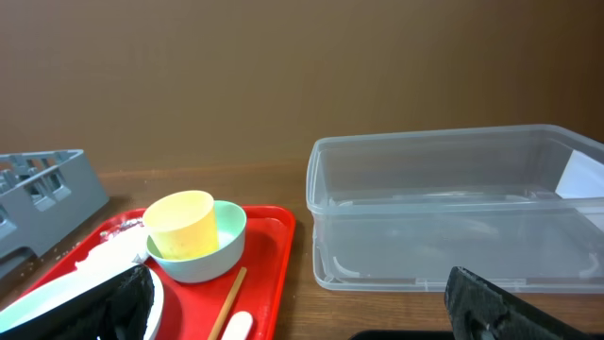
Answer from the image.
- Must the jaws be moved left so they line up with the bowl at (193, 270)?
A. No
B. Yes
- B
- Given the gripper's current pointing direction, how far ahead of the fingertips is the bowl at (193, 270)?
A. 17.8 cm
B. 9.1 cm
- A
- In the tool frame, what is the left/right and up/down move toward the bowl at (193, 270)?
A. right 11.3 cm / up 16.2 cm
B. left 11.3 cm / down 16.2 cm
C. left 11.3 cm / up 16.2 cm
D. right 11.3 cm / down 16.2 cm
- B
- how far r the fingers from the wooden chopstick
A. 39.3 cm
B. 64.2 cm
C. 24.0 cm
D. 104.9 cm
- C
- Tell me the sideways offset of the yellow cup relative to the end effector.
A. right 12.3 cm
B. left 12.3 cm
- B
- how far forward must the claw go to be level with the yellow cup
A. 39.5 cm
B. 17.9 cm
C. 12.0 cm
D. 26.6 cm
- B
